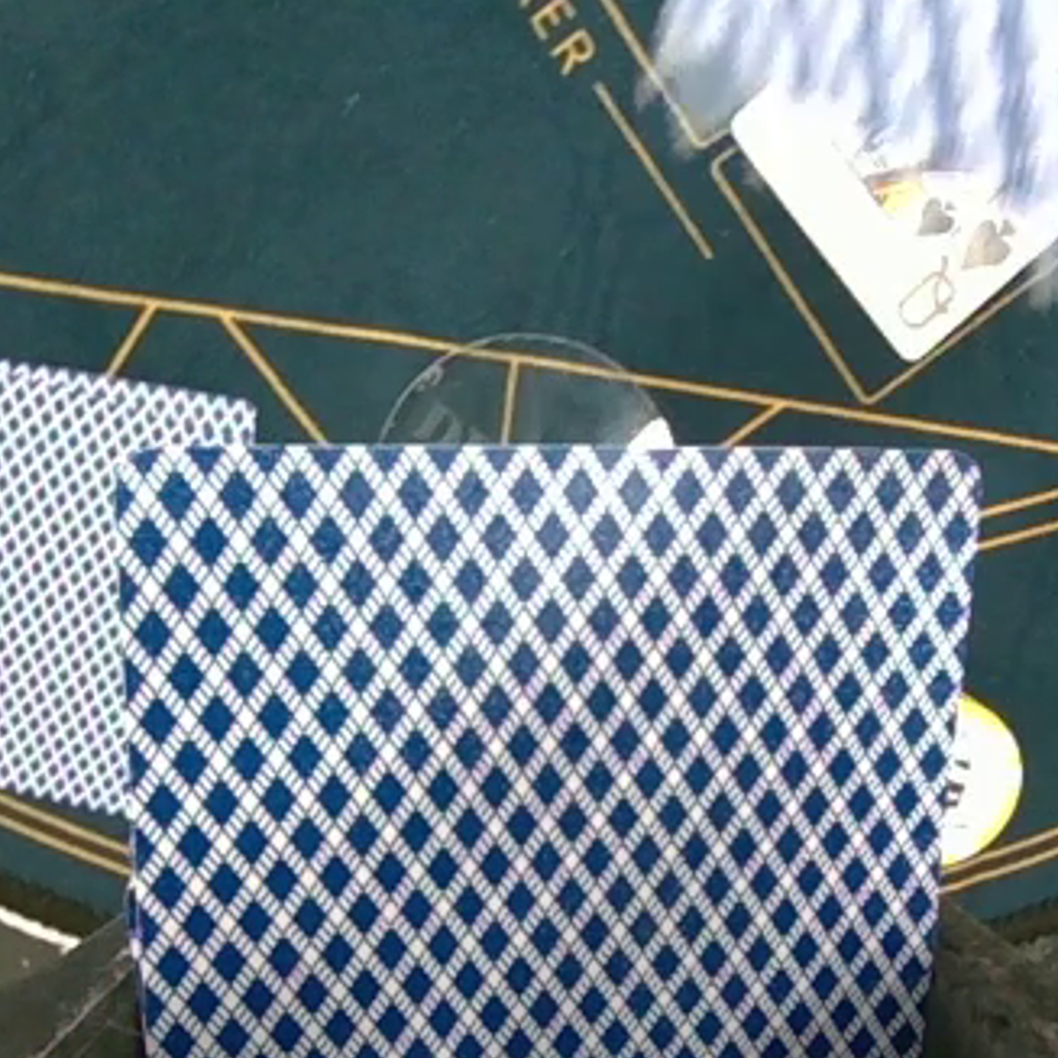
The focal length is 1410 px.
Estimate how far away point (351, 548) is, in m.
0.10
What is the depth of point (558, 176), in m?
0.28
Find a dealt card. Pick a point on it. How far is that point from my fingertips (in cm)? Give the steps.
Where the fingertips would meet: pixel (564, 879), depth ≈ 14.9 cm
Dealt card: pixel (920, 237), depth ≈ 28.9 cm
Ahead = object depth - fingertip depth = 28.9 - 14.9 = 14.0 cm
Right of the fingertips ≈ 7.1 cm
Down from the fingertips ≈ -11.6 cm
Total distance = √(ahead² + right² + down²) = √(14.0² + 7.1² + (-11.6)²) = 19.5 cm
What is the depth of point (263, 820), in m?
0.10
